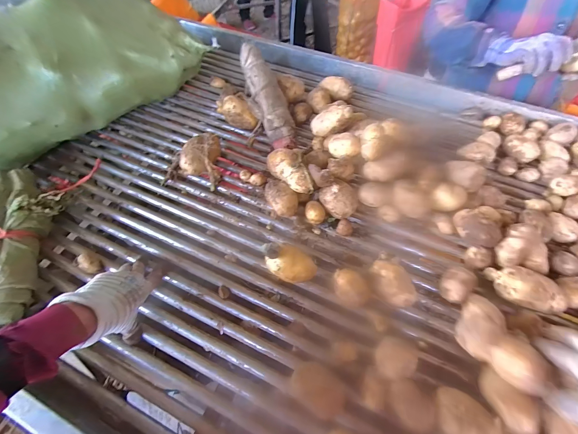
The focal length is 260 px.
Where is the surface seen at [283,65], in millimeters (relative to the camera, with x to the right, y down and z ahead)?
(-19, -501, 859)

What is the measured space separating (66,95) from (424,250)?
80.3 centimetres

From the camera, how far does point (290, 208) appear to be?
51.8cm

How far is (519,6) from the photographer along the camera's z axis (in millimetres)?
634

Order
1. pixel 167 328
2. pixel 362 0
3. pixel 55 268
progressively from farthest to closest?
1. pixel 362 0
2. pixel 55 268
3. pixel 167 328

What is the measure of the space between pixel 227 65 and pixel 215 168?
0.475 meters

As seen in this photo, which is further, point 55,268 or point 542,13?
point 542,13

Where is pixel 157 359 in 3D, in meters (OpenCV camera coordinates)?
(-0.209, 0.226, 0.412)

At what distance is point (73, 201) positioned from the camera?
565mm

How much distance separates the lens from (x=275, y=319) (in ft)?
1.461

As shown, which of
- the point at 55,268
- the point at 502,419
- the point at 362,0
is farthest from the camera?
the point at 362,0

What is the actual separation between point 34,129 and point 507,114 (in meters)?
1.098

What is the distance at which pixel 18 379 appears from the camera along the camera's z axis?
26.8cm

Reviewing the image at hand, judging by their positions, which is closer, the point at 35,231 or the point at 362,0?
the point at 35,231

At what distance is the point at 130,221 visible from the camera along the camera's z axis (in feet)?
1.823

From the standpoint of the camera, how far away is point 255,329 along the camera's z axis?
0.435 metres

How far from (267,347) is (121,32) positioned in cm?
74.3

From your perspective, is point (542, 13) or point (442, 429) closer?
point (442, 429)

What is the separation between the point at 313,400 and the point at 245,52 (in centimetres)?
76.9

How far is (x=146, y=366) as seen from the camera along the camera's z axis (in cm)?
40.9

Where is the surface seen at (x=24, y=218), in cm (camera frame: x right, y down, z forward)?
(-50.3, 0.2, 49.5)

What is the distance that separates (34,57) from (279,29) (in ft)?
6.766

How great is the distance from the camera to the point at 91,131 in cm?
66.1
